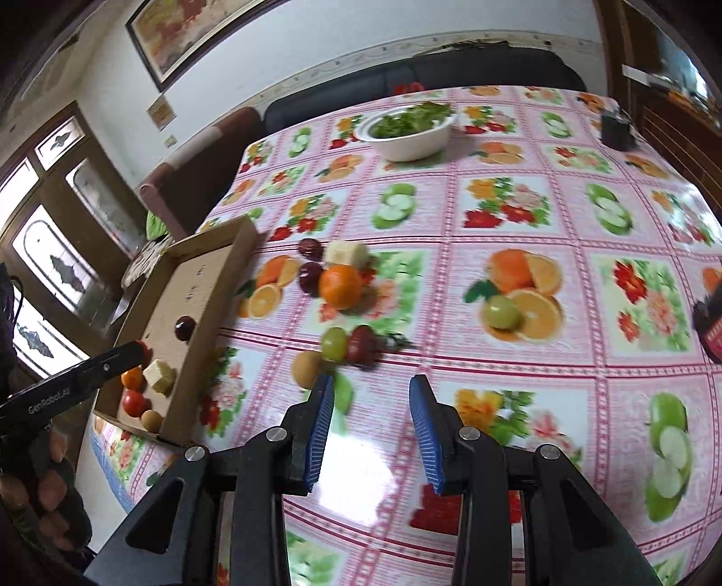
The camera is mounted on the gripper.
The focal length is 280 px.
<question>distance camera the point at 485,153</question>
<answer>31.7 cm.</answer>
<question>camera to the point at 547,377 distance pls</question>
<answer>14.6 cm.</answer>
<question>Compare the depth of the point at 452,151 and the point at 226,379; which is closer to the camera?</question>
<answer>The point at 226,379.</answer>
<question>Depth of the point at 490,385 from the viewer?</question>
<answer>15.7 cm.</answer>
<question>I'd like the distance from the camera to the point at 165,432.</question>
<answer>17.0 cm.</answer>
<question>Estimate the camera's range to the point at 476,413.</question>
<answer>15.0 cm.</answer>
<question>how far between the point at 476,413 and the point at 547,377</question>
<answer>5.2 cm.</answer>
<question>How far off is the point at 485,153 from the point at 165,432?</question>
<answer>48.5 cm.</answer>
